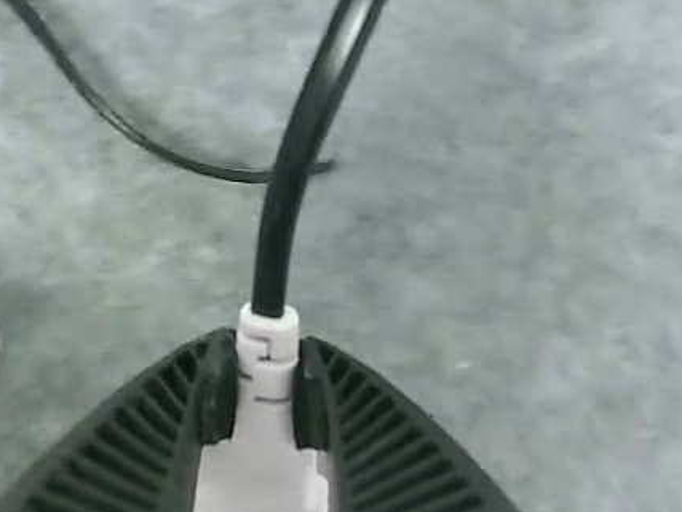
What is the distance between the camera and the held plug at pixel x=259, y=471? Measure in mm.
123 millimetres
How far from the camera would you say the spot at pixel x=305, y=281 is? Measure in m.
0.226 metres
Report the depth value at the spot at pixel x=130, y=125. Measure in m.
0.210 metres
